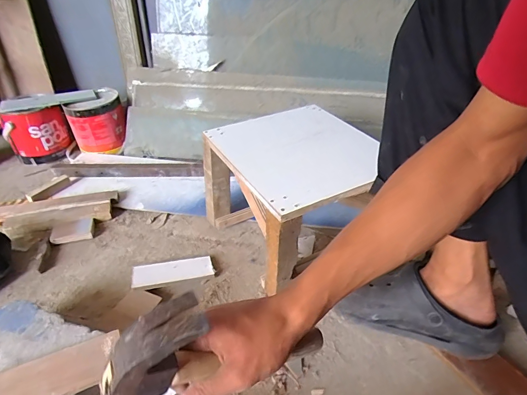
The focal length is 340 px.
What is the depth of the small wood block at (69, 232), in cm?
73.5
